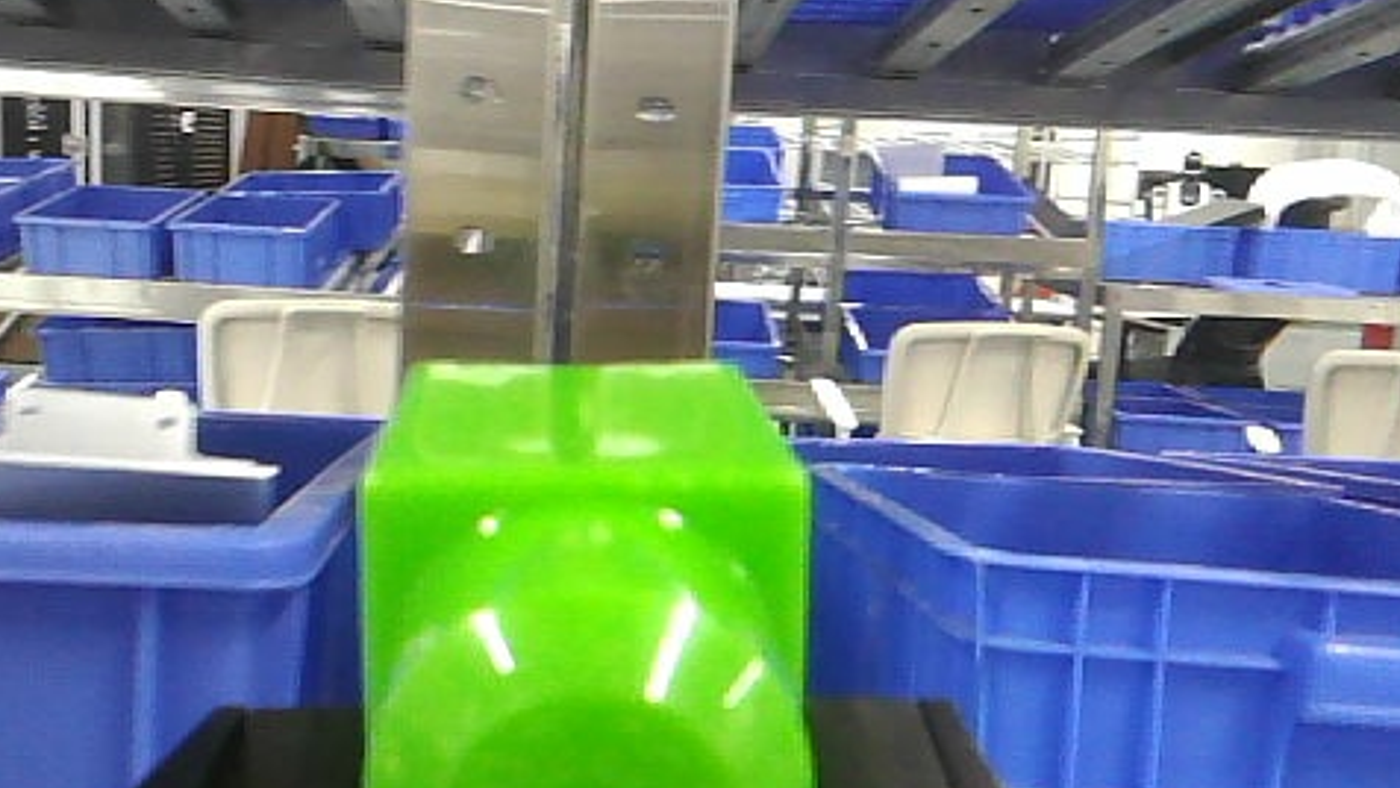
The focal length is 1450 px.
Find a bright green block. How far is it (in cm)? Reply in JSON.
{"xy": [583, 530], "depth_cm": 9.4}
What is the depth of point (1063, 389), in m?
2.76
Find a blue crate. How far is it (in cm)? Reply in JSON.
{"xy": [1251, 698], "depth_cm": 41.9}
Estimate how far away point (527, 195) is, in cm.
55.0
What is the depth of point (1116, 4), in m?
1.02
